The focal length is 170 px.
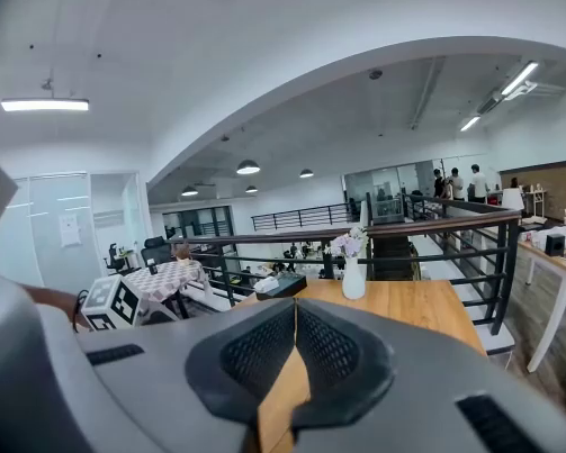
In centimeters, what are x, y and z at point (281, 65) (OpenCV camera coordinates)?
(-3.5, -128.6, 104.5)

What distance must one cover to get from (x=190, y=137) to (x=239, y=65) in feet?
3.313

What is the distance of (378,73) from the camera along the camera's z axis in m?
1.595

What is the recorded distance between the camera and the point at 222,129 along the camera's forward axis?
5.374 ft

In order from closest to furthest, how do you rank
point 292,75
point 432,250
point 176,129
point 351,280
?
point 351,280 → point 292,75 → point 176,129 → point 432,250

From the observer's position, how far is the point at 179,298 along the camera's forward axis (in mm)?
1813

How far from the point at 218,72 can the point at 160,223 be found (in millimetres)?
5738

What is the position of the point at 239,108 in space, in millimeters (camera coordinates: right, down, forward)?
(-415, -1062, 1334)

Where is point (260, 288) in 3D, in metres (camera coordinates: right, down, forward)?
(-0.111, 0.299, 0.802)

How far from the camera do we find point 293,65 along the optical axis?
3.272ft

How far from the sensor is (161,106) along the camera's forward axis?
7.282ft

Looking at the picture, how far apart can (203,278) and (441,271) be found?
2.886 m

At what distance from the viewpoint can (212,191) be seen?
6112 millimetres

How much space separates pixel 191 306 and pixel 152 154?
2.766 meters

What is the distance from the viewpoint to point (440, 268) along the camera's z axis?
1.741m

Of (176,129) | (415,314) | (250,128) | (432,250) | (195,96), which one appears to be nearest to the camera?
(415,314)

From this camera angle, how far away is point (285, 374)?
403 mm

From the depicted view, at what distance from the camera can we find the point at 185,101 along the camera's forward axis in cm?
184.6

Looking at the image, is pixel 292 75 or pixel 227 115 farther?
pixel 227 115

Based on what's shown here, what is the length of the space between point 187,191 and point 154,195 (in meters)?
1.377

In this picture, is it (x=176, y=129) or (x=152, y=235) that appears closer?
(x=176, y=129)

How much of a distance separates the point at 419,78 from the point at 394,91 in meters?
0.665

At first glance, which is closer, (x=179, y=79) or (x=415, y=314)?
(x=415, y=314)
